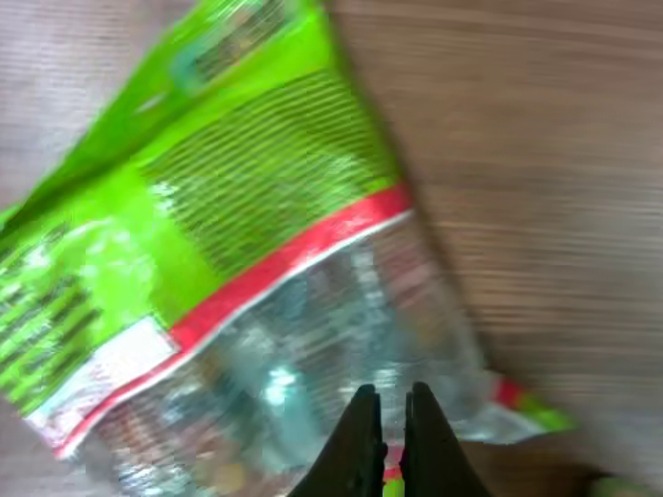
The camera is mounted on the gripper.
### how far left or right do the fingers have to go to be in line with the bag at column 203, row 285
A rough figure will do. Tell me briefly.
Estimate: 5 centimeters to the left.

### Let me know the depth of the bag. A rough figure will do. Answer in a sentence.
That's 13 centimeters.

